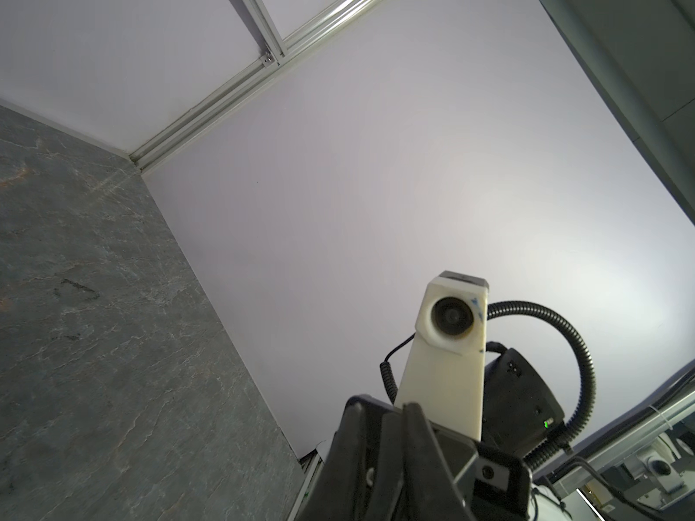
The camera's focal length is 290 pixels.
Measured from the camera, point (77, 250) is 17.3 in away.
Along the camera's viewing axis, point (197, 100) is 26.8 in out.
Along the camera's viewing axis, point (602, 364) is 22.8 in out.
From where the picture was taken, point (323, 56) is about 26.6 in away.
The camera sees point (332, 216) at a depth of 26.2 in.
